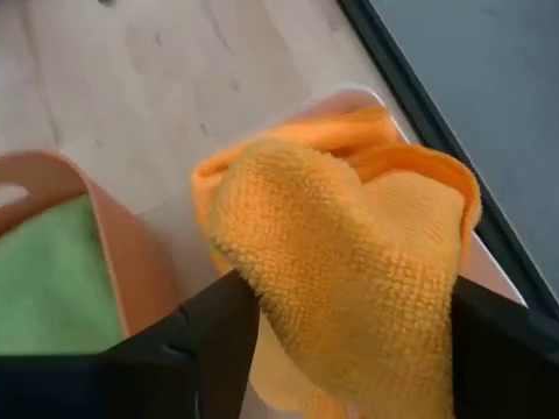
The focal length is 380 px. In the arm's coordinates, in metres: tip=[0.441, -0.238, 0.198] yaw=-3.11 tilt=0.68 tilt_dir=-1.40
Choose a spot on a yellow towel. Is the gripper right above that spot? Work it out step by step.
Yellow towel: at (340, 225)
Going straight down, the gripper lands at: (341, 275)
Offset right in the picture ~ 0.000 m
Offset up in the picture ~ 0.007 m
Picture right, in the arm's axes = (cos(yaw), sin(yaw)) = (cos(-3.11), sin(-3.11)) = (-1.000, -0.032)
Picture up, in the arm's axes = (-sin(yaw), cos(yaw)) = (0.032, -1.000)
Move = offset right * picture right + offset up * picture up = 0.000 * (-1.000, -0.032) + 0.007 * (0.032, -1.000) = (0.000, -0.007) m
Goal = tip + move = (0.441, -0.238) + (0.000, -0.007) = (0.441, -0.245) m
Distance to move = sqrt(0.000**2 + (-0.007)**2) = 0.007 m
Lined up (within 0.02 m)? 0.007 < 0.02, so yes
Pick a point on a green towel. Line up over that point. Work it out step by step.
Green towel: at (21, 302)
Going straight down, the gripper lands at: (341, 275)
Offset right in the picture ~ -0.211 m
Offset up in the picture ~ 0.002 m
Picture right, in the arm's axes = (cos(yaw), sin(yaw)) = (cos(-3.11), sin(-3.11)) = (-1.000, -0.032)
Picture up, in the arm's axes = (-sin(yaw), cos(yaw)) = (0.032, -1.000)
Move = offset right * picture right + offset up * picture up = -0.211 * (-1.000, -0.032) + 0.002 * (0.032, -1.000) = (0.211, 0.005) m
Goal = tip + move = (0.441, -0.238) + (0.211, 0.005) = (0.652, -0.233) m
Distance to move = sqrt(0.211**2 + 0.005**2) = 0.211 m
Lined up already (within 0.02 m)? 0.211 >= 0.02, so no
